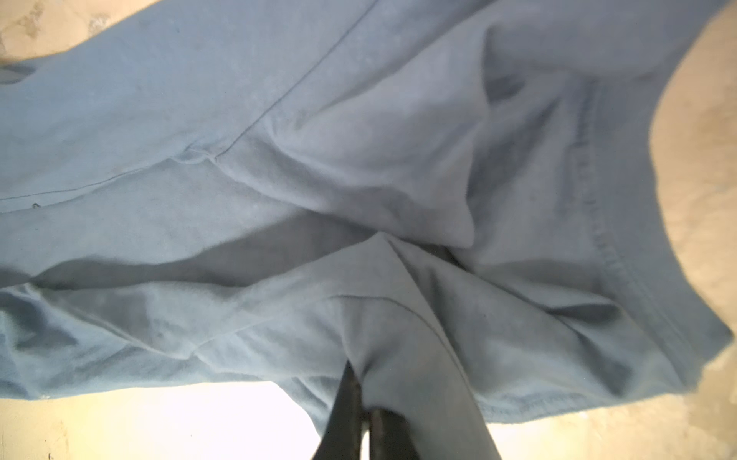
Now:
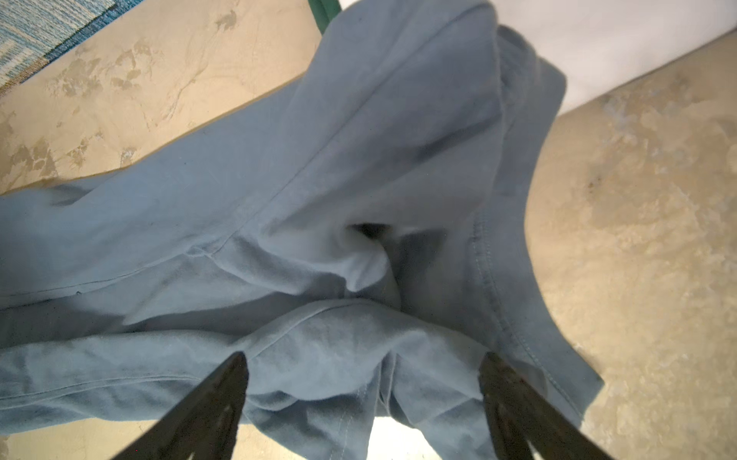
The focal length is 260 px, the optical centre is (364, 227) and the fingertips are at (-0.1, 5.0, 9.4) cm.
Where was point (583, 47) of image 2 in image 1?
out of view
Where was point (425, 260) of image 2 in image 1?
[511, 169]
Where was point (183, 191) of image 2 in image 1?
[175, 71]
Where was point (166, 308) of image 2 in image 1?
[152, 232]
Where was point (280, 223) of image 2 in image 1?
[310, 116]
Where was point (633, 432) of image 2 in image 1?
out of view
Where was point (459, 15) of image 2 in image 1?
out of view
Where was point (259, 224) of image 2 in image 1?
[280, 118]
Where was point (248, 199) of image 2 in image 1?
[267, 80]
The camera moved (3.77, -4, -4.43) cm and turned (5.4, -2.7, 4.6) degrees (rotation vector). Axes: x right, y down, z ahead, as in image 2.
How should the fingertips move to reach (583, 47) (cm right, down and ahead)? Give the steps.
In image 1: out of view, so can't triangulate
Estimated depth ≈ 12.1 cm
Right of the camera ≈ 10.2 cm
Down from the camera ≈ -7.9 cm
Offset = (right, down, depth) - fingertips = (10.2, -7.9, 12.1) - (-0.1, 5.0, 9.4) = (10.3, -12.9, 2.7) cm
Is that point where the fingertips would close? no
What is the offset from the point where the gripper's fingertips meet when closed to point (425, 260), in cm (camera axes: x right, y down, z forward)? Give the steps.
In image 1: (511, 169)
Lens distortion: small
With the camera's turn undone = (511, 169) rotated by (-5.4, 2.7, -4.6) degrees = (520, 181)
Shift in x = 520 - 425 = 95 px
Pixels from centre = 520 - 364 = 156 px
Depth = (focal length · move right - pixels from centre · move ahead) / shift = (260 · 3.77 - 156 · (-4.43)) / 95 = (980.2 - (-691.08)) / 95 = 1671.28 / 95 = 17.6 cm
Right of the camera = (x - centre x) · depth / focal length = (425 - 364) · 17.6 / 260 = 4.1 cm
Down from the camera = (y - centre y) · depth / focal length = (260 - 227) · 17.6 / 260 = 2.2 cm
Offset = (right, down, depth) - fingertips = (4.1, 2.2, 17.6) - (-0.1, 5.0, 9.4) = (4.2, -2.8, 8.2) cm
Is that point where the fingertips would close? no
